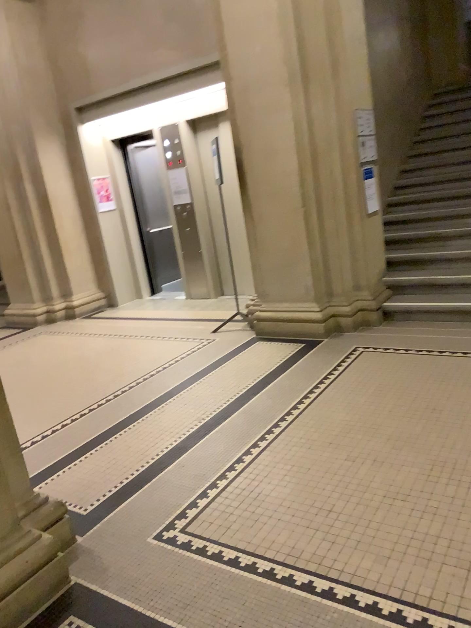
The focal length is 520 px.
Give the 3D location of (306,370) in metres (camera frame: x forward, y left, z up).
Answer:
(3.79, -0.53, -0.46)

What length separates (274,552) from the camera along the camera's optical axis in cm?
203

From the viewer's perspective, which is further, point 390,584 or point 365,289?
point 365,289

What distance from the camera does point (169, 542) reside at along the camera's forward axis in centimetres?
218

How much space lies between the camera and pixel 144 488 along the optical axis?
8.54ft

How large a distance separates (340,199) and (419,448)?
2.50 meters

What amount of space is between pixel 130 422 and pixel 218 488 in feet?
3.61

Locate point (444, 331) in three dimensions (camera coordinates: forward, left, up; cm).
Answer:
(411, -165, -19)

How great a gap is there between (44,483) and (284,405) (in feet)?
4.82

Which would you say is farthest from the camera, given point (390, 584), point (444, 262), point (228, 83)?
point (444, 262)

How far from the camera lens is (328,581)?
6.04ft

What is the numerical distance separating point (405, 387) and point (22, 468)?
2.27 m

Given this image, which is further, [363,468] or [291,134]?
[291,134]

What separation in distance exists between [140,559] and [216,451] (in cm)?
84

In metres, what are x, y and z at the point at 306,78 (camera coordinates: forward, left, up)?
(4.23, -0.59, 1.85)

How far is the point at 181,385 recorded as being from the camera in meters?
3.93

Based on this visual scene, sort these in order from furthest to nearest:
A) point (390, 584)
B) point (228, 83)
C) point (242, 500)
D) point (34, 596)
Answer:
point (228, 83) > point (242, 500) > point (34, 596) > point (390, 584)

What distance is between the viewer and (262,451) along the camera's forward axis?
2.79 m

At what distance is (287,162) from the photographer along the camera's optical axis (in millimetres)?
4289

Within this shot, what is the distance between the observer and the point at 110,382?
419 centimetres

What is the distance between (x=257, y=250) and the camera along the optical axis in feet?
15.5

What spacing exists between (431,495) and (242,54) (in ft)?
11.8

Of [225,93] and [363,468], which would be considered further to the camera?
[225,93]
